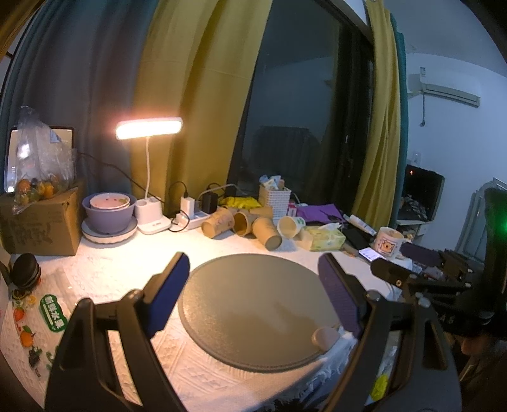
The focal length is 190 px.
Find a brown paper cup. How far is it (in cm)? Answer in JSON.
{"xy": [265, 230], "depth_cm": 54.2}
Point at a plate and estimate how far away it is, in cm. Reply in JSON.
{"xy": [103, 201], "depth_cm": 43.8}
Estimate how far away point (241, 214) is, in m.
0.601
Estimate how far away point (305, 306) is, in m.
0.338
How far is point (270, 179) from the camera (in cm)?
74.6
